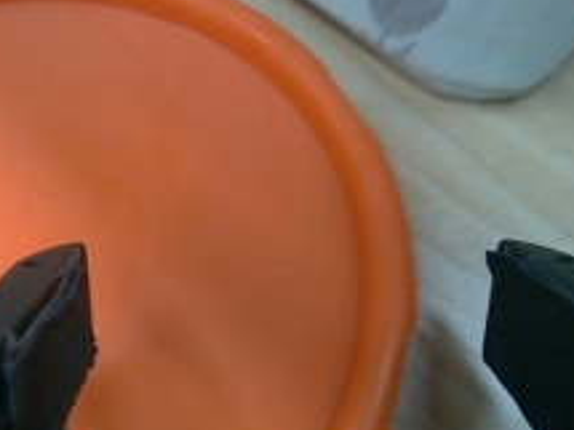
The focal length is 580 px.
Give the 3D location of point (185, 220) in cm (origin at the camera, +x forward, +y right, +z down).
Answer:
(10.3, -1.8, 0.1)

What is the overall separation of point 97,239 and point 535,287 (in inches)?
2.76

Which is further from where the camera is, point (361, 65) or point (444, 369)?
point (361, 65)

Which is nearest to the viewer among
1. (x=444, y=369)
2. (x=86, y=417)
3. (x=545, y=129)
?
(x=86, y=417)

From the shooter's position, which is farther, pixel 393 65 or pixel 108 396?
pixel 393 65

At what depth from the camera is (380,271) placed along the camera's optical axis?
0.325ft

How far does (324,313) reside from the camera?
0.313 ft

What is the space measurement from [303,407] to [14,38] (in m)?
0.107

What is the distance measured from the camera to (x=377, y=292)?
9.7cm

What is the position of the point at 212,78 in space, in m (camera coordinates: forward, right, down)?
(0.124, -0.016, -0.029)

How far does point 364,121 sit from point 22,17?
86 mm

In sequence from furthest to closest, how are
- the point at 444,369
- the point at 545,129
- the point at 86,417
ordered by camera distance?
the point at 545,129
the point at 444,369
the point at 86,417

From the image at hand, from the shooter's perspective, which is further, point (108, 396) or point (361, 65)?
point (361, 65)

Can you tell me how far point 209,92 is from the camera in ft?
0.400

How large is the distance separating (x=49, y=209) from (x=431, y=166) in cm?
7.9

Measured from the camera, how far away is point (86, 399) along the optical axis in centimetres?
8.8

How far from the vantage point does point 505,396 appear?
10.8 cm

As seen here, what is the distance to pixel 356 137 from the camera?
0.107 metres

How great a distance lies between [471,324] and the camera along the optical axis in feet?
0.373

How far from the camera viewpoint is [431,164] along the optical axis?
5.09 inches

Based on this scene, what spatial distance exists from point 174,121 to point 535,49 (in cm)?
7.5

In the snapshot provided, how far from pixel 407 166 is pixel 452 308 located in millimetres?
32

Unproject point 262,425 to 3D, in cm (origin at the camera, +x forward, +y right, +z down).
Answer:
(8.7, -0.4, 3.2)
